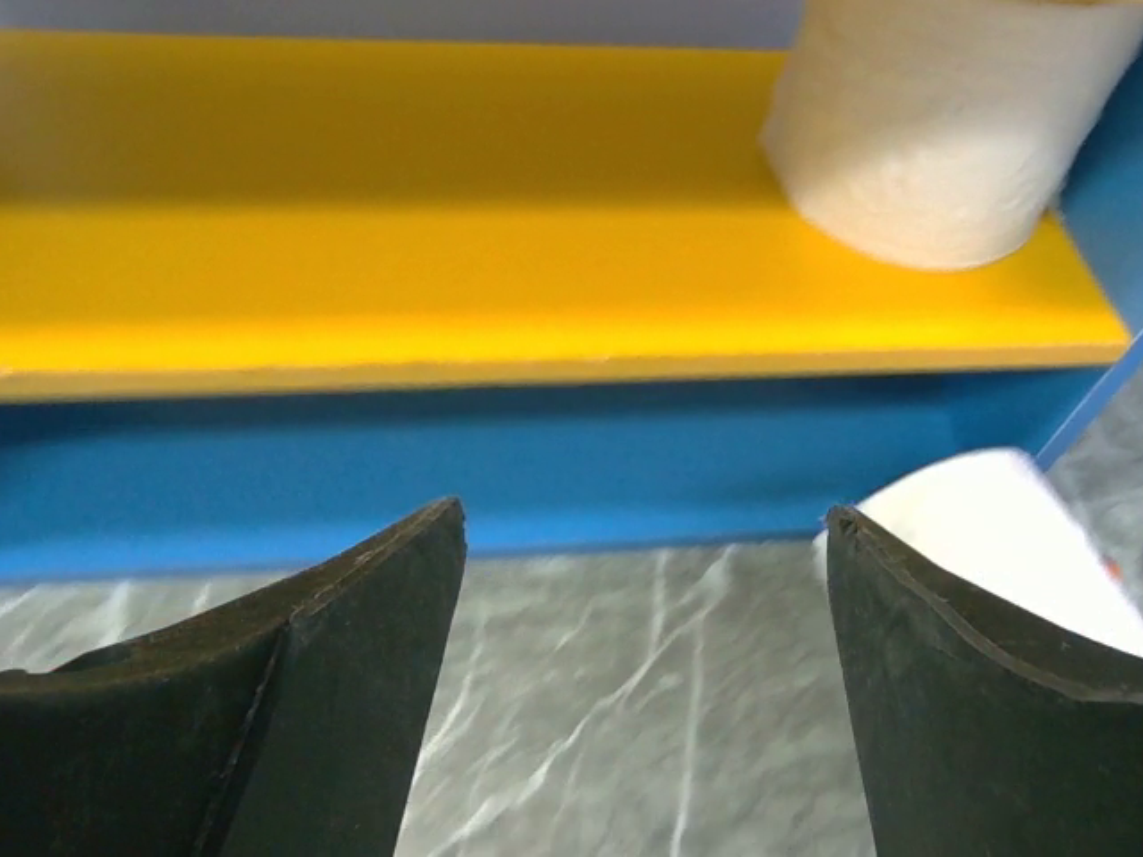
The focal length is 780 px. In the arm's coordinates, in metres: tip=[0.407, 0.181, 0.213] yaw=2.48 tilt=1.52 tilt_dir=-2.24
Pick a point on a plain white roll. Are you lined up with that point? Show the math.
Plain white roll: pixel (942, 93)
Spot straight below the gripper: (636, 780)
Gap right in the picture: about 0.096 m
Gap up in the picture: about 0.168 m
Picture right, in the arm's axes = (cos(yaw), sin(yaw)) = (cos(2.48), sin(2.48)) = (-0.789, 0.614)
Picture up, in the arm's axes = (-sin(yaw), cos(yaw)) = (-0.614, -0.789)
Move = gap right * picture right + gap up * picture up = 0.096 * (-0.789, 0.614) + 0.168 * (-0.614, -0.789) = (-0.179, -0.074) m
New position = tip + move = (0.407, 0.181) + (-0.179, -0.074) = (0.228, 0.107) m
Length of the move = sqrt((-0.179)^2 + (-0.074)^2) = 0.194 m
Lined up (within 0.02 m)? 0.194 >= 0.02, so no
